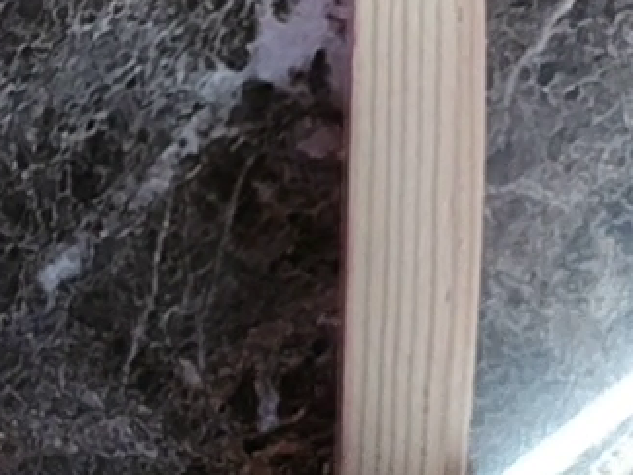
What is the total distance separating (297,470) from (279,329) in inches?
0.98

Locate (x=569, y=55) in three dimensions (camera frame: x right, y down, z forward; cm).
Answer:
(4.1, -2.9, 10.0)

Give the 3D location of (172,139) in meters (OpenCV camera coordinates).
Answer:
(-0.023, -0.015, 0.102)

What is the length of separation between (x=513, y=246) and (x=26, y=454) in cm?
9.1

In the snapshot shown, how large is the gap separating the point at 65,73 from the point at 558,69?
0.262 feet

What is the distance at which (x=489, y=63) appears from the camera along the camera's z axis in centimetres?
10.1

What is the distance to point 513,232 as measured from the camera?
0.104 metres

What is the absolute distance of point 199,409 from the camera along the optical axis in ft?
0.351

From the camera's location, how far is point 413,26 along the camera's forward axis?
0.094 metres

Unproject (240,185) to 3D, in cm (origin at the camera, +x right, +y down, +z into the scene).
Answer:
(-1.2, -0.8, 10.3)

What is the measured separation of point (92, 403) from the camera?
0.107 metres

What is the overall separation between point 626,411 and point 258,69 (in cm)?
8.6

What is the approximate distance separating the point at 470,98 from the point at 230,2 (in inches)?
1.58

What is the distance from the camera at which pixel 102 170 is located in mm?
103

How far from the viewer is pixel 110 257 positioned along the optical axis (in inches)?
4.10

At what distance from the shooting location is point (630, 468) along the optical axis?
10.9 centimetres

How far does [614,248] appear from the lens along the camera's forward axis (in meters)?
0.104

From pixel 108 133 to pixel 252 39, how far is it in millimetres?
27
